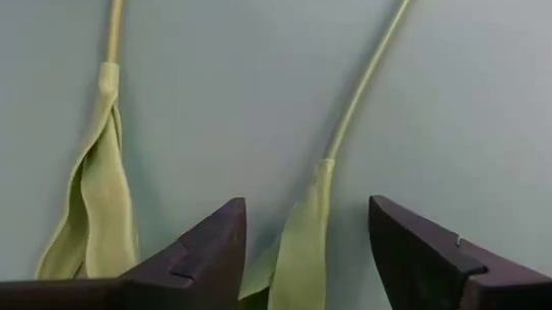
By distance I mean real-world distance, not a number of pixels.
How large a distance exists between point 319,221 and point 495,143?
63mm

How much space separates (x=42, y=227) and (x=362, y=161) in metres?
0.124

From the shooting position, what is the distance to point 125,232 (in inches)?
4.04

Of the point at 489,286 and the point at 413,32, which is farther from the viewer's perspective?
the point at 413,32

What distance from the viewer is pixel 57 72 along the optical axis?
0.143 metres

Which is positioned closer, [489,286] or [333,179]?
[489,286]

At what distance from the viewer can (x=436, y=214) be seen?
104mm

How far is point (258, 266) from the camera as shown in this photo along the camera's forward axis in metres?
0.109

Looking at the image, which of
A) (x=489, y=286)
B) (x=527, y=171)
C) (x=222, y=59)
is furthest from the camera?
(x=222, y=59)

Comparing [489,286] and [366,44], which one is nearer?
[489,286]

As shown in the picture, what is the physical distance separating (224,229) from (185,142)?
0.056m

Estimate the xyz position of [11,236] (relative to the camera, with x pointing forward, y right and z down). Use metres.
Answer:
(0.130, -0.103, 0.032)

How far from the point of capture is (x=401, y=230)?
82 millimetres

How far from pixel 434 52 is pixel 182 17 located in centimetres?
10.1

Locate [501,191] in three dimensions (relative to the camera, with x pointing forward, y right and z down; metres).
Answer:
(0.102, 0.071, 0.012)

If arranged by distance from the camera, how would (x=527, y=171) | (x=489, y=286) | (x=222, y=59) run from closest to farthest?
(x=489, y=286) → (x=527, y=171) → (x=222, y=59)

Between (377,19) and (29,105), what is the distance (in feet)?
0.486

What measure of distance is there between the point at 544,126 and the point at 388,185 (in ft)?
0.176

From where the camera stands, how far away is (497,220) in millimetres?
100

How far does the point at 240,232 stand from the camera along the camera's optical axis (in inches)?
3.53

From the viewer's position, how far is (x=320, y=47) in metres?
0.124

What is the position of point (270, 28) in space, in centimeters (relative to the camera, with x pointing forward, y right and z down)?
(13.0, -0.2, -5.0)

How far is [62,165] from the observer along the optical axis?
0.133 meters
